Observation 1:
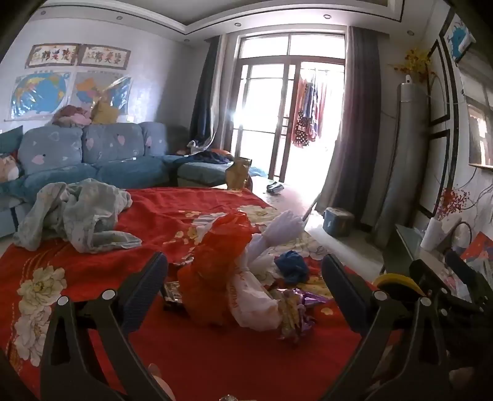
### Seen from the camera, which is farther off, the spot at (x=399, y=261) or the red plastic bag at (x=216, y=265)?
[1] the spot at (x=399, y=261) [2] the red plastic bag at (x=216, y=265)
1

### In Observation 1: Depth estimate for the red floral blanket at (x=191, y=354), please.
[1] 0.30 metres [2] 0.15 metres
2

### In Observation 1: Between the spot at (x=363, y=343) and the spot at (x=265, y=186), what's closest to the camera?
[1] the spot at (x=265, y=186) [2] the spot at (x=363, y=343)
2

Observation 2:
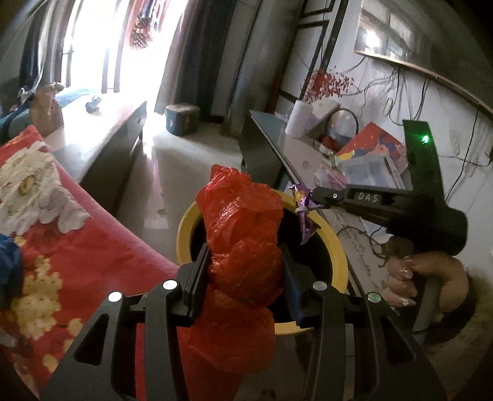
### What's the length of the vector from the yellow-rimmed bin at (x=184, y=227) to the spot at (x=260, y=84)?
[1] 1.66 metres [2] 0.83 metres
1

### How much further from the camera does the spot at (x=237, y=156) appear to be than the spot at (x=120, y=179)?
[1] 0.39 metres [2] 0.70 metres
2

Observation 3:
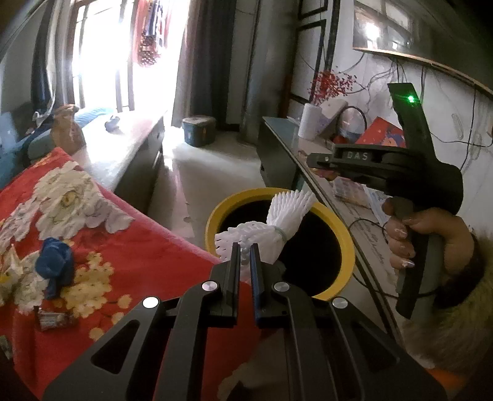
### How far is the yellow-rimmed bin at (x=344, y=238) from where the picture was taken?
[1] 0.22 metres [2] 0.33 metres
2

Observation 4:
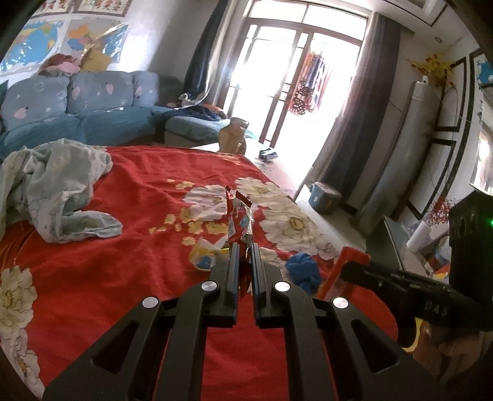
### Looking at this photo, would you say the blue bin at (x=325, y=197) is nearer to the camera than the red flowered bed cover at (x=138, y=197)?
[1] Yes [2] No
2

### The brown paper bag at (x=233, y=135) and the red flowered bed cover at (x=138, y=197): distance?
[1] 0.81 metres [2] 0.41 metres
1

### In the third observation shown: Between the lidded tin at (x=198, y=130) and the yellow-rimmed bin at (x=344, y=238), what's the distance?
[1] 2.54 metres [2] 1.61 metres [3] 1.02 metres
2

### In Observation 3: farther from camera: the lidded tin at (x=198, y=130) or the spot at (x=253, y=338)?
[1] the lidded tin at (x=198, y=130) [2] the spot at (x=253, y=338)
1

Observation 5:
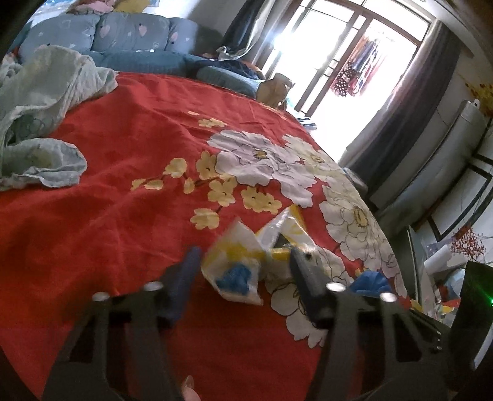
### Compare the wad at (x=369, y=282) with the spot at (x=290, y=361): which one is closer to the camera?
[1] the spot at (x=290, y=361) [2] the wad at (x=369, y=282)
1

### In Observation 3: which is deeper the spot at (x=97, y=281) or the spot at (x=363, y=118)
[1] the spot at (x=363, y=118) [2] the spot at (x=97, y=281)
1

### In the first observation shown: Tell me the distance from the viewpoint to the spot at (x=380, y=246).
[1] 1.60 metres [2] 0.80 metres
1

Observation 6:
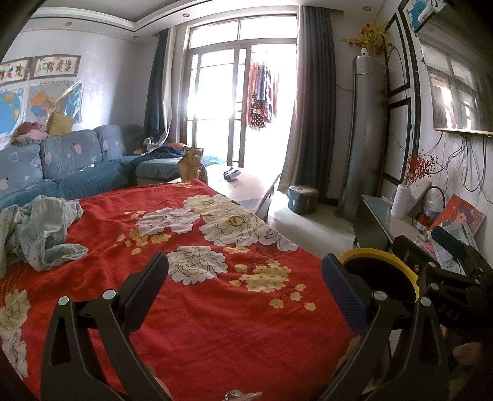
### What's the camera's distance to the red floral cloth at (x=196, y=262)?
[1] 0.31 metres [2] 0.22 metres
1

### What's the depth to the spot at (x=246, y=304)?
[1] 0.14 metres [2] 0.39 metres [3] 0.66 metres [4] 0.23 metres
4

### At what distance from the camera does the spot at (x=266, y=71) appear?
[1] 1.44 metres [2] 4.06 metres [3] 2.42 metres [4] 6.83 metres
3

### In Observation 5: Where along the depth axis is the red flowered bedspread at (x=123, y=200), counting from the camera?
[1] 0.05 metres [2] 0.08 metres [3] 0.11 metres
3

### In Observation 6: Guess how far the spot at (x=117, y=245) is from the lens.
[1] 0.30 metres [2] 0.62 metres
1

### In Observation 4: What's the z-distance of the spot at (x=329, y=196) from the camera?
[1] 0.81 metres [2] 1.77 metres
2

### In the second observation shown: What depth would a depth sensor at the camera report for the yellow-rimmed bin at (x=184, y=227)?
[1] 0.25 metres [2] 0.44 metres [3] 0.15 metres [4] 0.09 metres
1

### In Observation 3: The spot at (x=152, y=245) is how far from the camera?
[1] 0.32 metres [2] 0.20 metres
2

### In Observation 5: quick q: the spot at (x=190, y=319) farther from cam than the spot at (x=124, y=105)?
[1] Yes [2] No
2

